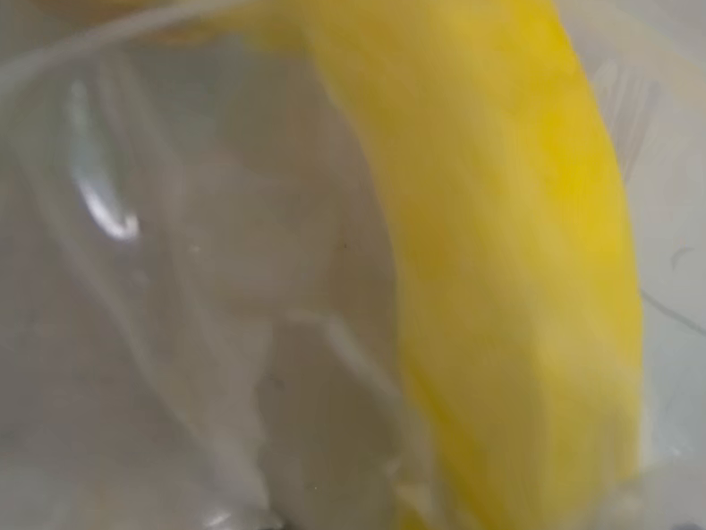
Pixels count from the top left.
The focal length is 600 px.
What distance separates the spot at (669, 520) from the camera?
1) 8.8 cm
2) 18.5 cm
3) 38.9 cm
2)
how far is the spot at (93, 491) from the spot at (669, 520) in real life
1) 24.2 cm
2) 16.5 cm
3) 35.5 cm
2)
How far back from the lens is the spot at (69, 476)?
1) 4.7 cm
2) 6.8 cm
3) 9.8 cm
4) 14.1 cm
4)
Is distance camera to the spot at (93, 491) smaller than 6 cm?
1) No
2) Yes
1)
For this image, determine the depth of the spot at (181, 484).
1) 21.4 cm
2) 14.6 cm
2)
